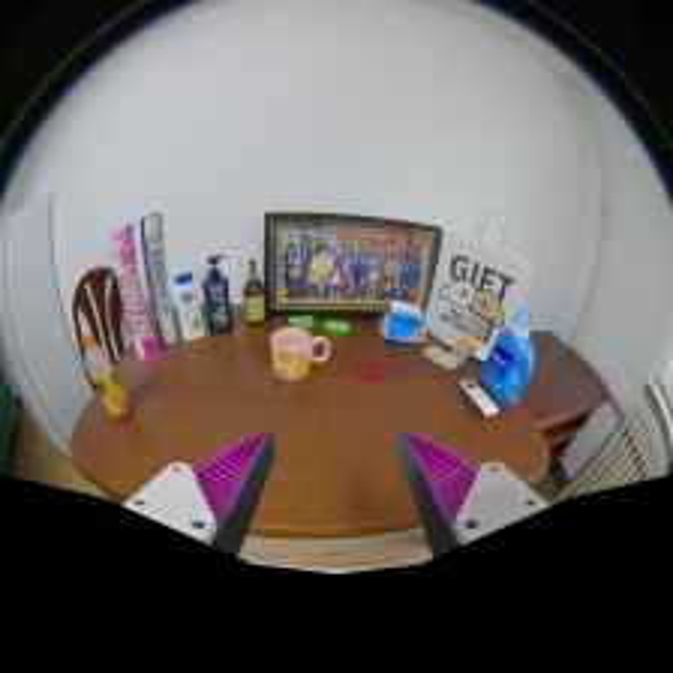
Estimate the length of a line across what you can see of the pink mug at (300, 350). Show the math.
True span ≈ 11.1 cm
Opposite edges: (300, 331), (300, 377)
Apparent span = 377 − 331 = 46 px
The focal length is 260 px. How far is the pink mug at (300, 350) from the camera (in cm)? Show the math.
Depth = focal length × true span ÷ apparent span = 260 × 11.1 ÷ 46 = 62.7 cm
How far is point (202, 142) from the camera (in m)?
0.629
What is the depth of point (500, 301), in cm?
65.5
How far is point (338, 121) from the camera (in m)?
0.665
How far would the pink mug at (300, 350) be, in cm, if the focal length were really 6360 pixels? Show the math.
Depth = focal length × true span ÷ apparent span = 6360 × 11.1 ÷ 46 = 1534.7 cm
